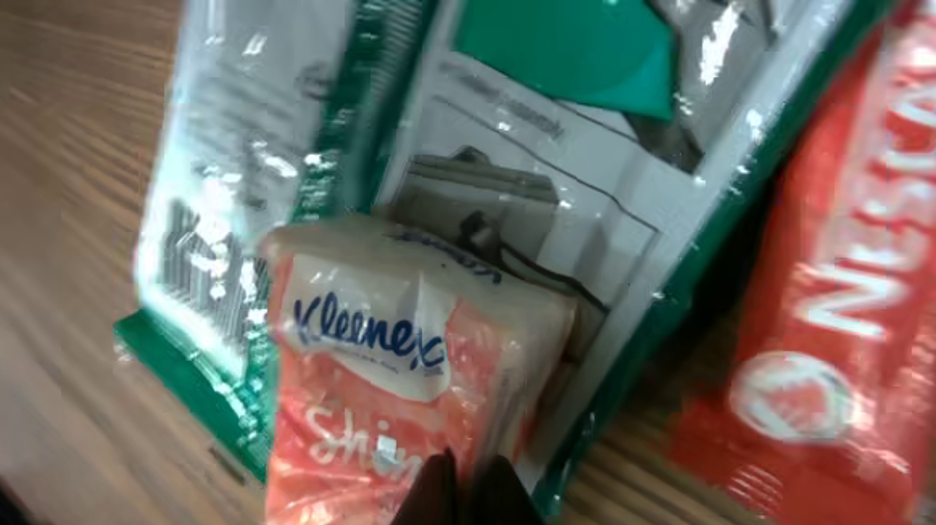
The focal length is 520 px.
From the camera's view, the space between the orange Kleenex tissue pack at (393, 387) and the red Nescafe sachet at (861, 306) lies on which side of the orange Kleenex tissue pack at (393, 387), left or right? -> Right.
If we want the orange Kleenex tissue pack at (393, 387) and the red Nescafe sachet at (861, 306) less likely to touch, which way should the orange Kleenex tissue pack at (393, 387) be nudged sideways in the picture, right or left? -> Left.
